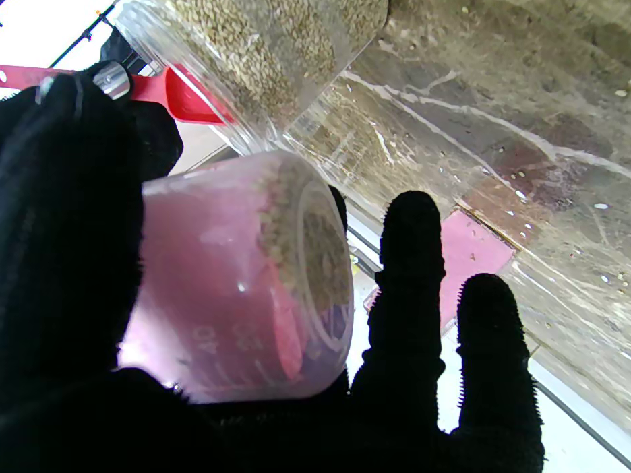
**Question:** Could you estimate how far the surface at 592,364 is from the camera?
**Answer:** about 345 mm

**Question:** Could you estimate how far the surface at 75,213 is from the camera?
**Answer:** about 57 mm

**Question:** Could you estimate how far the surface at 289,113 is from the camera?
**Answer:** about 165 mm

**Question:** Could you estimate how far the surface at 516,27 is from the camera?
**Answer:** about 132 mm

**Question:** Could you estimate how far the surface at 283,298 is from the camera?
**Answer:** about 79 mm

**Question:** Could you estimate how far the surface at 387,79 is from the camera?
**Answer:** about 217 mm

